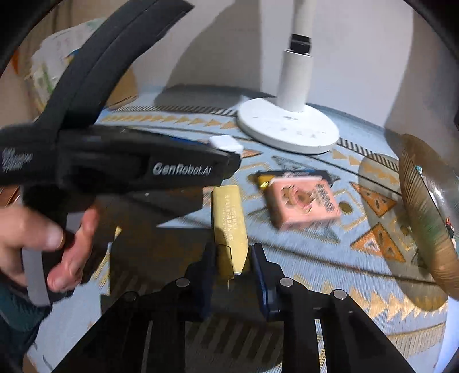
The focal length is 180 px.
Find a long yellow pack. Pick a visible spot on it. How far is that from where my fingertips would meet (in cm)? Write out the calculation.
Where the fingertips would meet: pixel (233, 252), depth ~ 12.9 cm
Long yellow pack: pixel (228, 223), depth ~ 12.7 cm
Forward = object depth - fingertip depth = 12.7 - 12.9 = -0.2 cm
Right of the fingertips ~ -0.3 cm
Down from the fingertips ~ -2.2 cm
Straight-line distance = sqrt(forward**2 + right**2 + down**2) = sqrt((-0.2)**2 + (-0.3)**2 + (-2.2)**2) = 2.2 cm
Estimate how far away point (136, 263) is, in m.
0.120
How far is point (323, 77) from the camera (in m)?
0.231
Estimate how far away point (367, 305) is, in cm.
9.6
